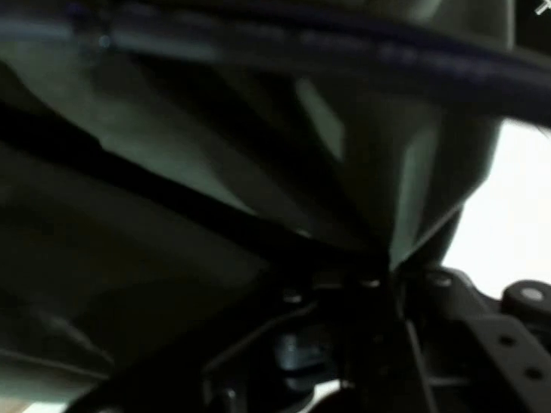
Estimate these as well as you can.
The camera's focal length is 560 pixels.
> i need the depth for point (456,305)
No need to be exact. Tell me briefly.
Along the camera's viewing axis, point (456,305) is 12cm out.
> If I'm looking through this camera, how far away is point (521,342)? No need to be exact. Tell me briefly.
From the lens, point (521,342) is about 10cm away.
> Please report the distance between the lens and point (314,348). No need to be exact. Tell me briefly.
The distance from the camera to point (314,348) is 12cm.
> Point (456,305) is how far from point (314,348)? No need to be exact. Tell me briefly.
Measured point to point, point (314,348) and point (456,305) are 3cm apart.
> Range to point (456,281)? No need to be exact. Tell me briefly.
The range from the camera to point (456,281) is 13cm.
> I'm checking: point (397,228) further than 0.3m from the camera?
Nope.
